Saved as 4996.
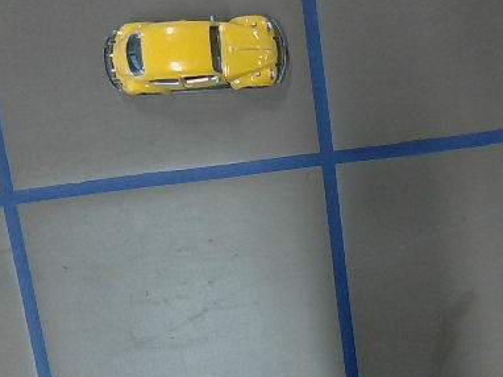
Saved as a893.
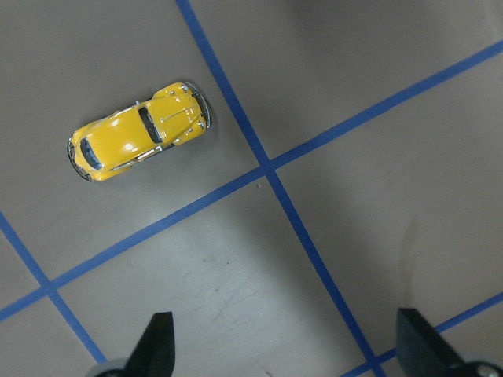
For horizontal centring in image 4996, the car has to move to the right.
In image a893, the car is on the left.
